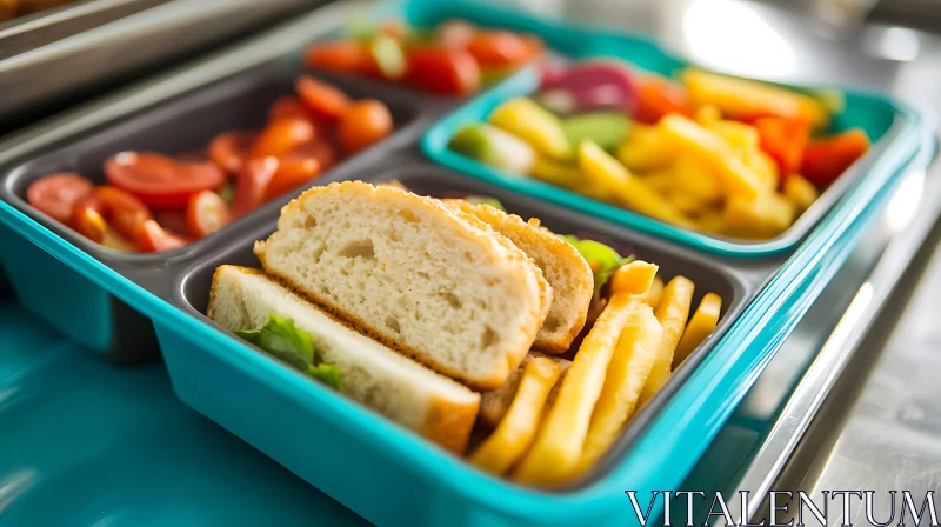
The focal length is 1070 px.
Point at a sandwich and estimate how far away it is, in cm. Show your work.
Pixel: (413, 278)
Opposite edges: (279, 219), (535, 334)
Apparent size = sqrt((535 - 279)**2 + (334 - 219)**2) = 281 px
Physical size ~ 8.0 cm
Depth = focal length * physical size / apparent size = 1070 * 8.0 / 281 = 30.5 cm
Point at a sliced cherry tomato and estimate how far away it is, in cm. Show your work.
Pixel: (161, 178)
Opposite edges: (105, 172), (222, 184)
Apparent size = sqrt((222 - 105)**2 + (184 - 172)**2) = 118 px
Physical size ~ 4.4 cm
Depth = focal length * physical size / apparent size = 1070 * 4.4 / 118 = 39.9 cm
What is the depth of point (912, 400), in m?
0.35
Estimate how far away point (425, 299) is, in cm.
30.2
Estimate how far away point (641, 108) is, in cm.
46.5
